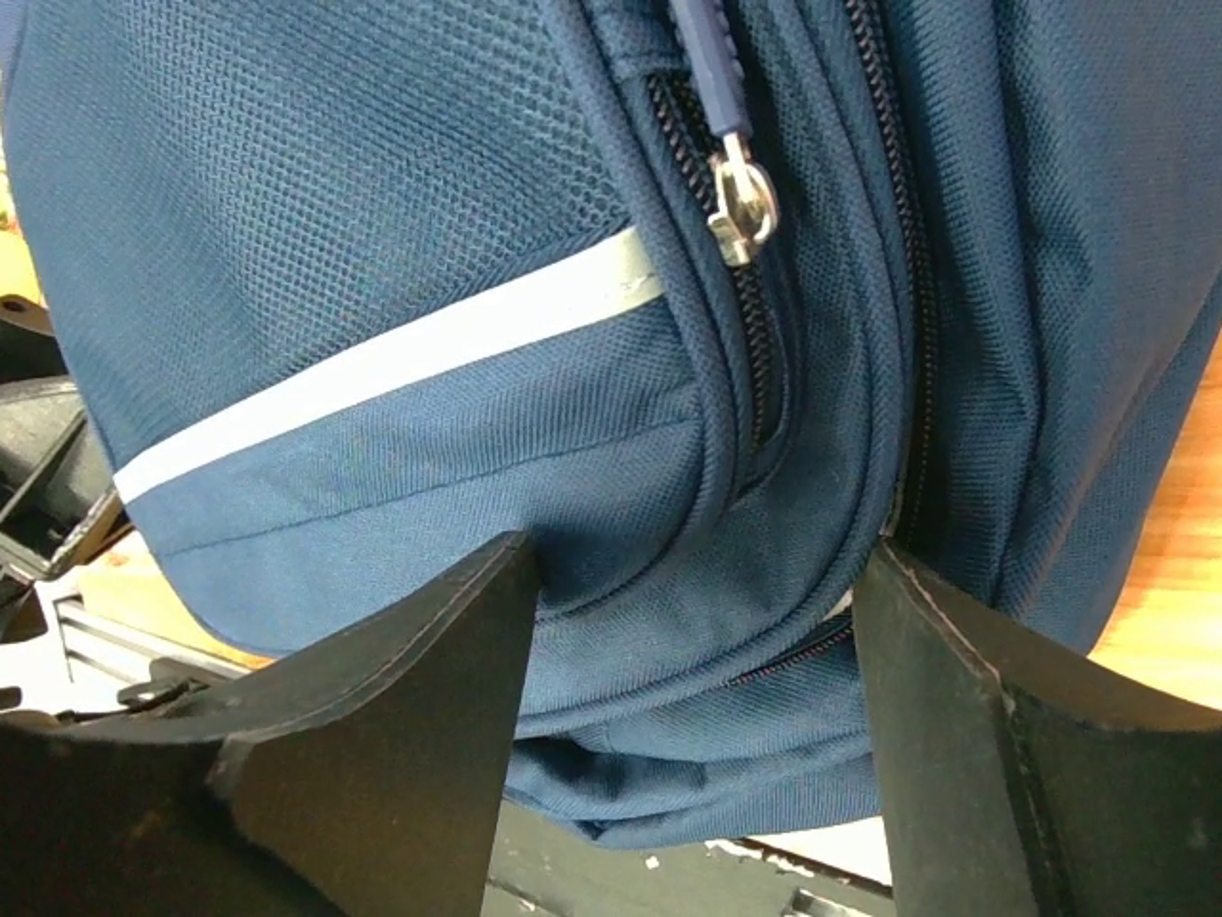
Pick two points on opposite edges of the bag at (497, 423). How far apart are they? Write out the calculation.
True size: about 24.3 cm
Endpoints: (94, 423), (1180, 423)
Apparent size = 1180 - 94 = 1086 px
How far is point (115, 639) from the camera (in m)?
0.62
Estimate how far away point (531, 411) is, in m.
0.12
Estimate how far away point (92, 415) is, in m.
0.20
